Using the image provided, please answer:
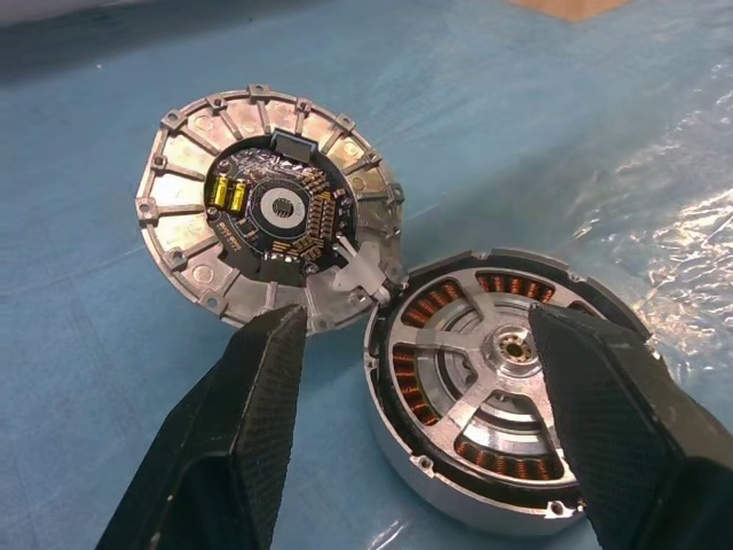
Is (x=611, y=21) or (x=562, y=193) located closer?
(x=562, y=193)

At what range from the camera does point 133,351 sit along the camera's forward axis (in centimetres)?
19.7

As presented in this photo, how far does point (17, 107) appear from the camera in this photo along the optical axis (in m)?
0.350

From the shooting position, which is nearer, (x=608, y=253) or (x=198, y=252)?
(x=198, y=252)

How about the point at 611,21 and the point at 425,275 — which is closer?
the point at 425,275

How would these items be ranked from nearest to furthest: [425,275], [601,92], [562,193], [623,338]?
[623,338] < [425,275] < [562,193] < [601,92]

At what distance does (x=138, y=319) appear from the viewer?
0.681 ft

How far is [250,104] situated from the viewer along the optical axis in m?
0.154

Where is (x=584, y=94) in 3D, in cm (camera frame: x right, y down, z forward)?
(16.5, -13.9, 34.0)

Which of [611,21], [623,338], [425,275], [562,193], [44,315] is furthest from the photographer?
[611,21]

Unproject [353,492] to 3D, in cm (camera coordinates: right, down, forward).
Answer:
(-0.5, 7.5, 15.5)

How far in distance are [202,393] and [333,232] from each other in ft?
0.319

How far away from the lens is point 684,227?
0.237 m

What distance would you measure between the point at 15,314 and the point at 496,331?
8.76 inches

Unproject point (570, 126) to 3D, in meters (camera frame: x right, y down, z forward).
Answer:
(0.140, -0.104, 0.307)

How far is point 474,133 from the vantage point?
0.302m

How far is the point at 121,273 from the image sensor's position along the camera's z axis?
22.7cm

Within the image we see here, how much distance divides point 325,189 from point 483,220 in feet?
0.360

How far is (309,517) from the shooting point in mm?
151

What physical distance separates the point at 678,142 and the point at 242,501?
13.45 inches

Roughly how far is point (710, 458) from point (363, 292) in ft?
0.358

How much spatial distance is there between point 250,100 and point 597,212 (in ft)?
0.630

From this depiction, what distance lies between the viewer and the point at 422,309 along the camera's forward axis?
0.160m
